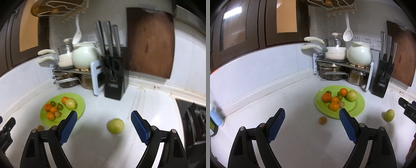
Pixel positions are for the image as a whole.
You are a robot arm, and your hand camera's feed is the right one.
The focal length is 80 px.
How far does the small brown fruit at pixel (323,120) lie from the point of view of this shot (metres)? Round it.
0.23 m
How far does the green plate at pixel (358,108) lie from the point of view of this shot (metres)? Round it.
0.26 m
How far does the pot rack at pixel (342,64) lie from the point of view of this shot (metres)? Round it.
0.41 m
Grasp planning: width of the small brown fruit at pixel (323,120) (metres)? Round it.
0.03 m
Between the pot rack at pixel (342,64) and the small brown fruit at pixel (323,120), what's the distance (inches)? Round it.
13 in
